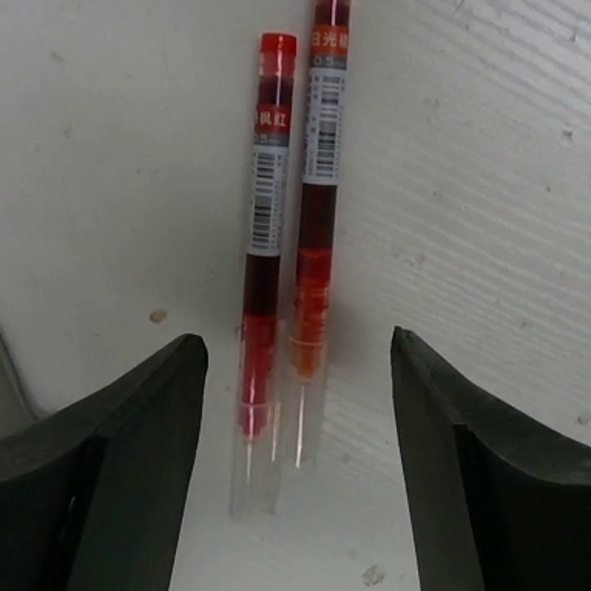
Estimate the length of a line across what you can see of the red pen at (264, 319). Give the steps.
Real span ≈ 14.1 cm
Opposite edges: (253, 509), (283, 35)
Span in the image = √((283 − 253)² + (509 − 35)²) = 475 px
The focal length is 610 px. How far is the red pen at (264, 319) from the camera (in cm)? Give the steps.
Distance from the camera = focal length × real span ÷ span in the image = 610 × 14.1 ÷ 475 = 18.1 cm
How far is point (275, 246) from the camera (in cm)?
16.8
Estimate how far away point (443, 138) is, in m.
0.16
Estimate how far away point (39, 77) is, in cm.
16.9
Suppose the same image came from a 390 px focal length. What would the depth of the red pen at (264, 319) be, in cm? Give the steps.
Distance from the camera = focal length × real span ÷ span in the image = 390 × 14.1 ÷ 475 = 11.6 cm
